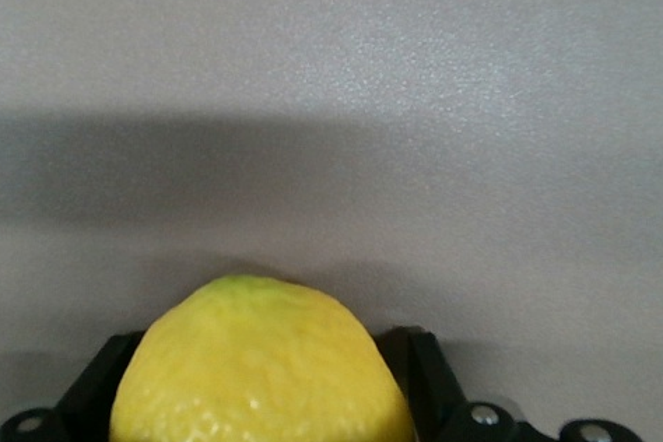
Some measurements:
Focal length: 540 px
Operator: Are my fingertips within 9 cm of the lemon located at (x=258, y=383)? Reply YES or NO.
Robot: YES
